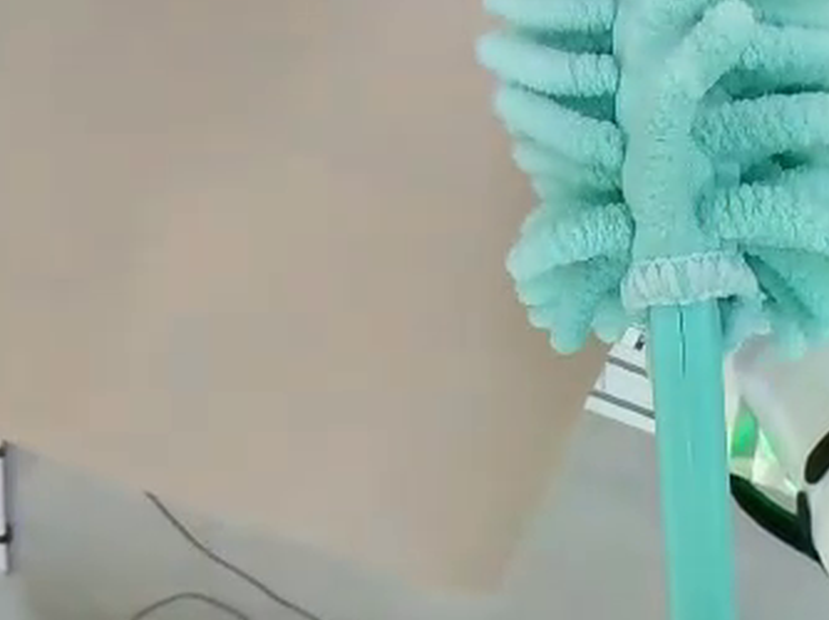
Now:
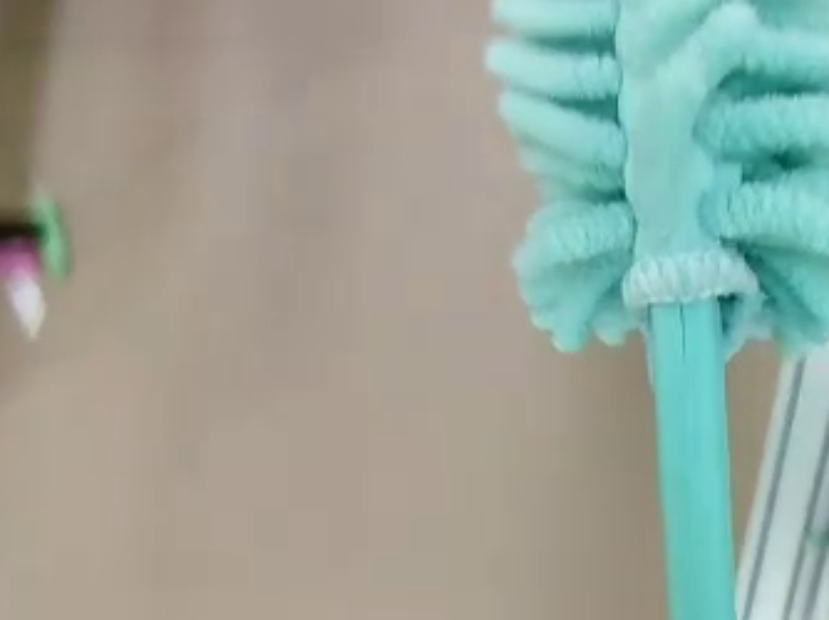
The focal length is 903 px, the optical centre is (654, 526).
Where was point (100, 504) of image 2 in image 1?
[34, 52]
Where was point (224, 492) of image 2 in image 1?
[162, 52]
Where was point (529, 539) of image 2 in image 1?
[457, 157]
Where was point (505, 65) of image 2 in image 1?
moved
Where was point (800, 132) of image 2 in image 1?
moved
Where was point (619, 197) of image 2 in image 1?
moved
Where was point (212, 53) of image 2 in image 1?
out of view
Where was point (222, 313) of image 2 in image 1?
out of view
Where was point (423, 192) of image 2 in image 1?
out of view
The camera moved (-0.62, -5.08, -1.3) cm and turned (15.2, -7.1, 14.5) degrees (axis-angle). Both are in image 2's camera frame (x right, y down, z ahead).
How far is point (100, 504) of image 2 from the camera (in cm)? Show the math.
Same point in image 1: (34, 52)
Lens distortion: too large to triangulate
Estimated depth ≈ 43.8 cm
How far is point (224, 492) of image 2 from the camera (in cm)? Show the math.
Same point in image 1: (162, 52)
Lens distortion: too large to triangulate
Estimated depth ≈ 44.3 cm
